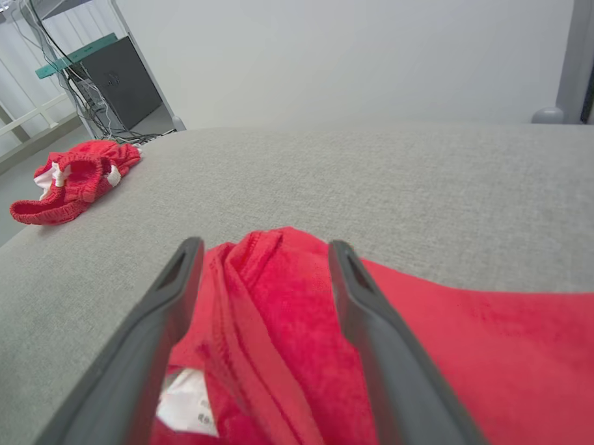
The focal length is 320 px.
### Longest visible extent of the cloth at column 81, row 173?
From one end to the other, the cloth at column 81, row 173 is roughly 16.0 cm.

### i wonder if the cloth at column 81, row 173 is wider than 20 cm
no

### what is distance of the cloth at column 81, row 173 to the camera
The picture puts the cloth at column 81, row 173 at a depth of 38.6 cm.

